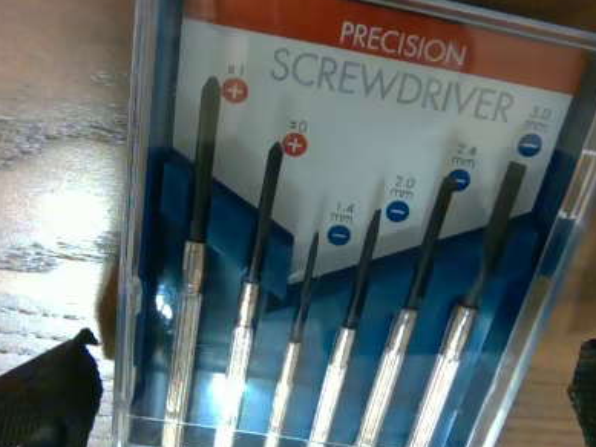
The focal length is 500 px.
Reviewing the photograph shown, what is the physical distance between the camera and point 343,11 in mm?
76

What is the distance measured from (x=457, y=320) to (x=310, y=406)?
0.035 meters

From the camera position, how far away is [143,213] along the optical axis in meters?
0.087

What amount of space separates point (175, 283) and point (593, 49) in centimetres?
8.2

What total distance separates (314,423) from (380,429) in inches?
0.54

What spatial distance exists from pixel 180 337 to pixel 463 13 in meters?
0.076

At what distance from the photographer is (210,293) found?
0.093 m

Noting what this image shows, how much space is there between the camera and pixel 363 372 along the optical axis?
0.323 feet

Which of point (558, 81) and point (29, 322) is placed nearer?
point (558, 81)

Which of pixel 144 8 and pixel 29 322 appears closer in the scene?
pixel 144 8

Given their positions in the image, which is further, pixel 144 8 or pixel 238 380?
pixel 238 380

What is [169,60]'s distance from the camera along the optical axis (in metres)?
0.079

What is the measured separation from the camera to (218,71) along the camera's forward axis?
8.0cm

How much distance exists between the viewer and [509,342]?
3.76 inches

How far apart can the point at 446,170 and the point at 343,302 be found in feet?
0.100

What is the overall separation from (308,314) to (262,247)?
0.054 feet

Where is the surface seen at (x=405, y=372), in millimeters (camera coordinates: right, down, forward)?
(21, 29, 98)

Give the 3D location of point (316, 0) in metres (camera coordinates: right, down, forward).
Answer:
(0.003, -0.035, 0.075)

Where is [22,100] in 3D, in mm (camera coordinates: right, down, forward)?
(-47, -21, 87)

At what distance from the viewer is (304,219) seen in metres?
0.090

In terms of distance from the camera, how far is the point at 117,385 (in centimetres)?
10.8
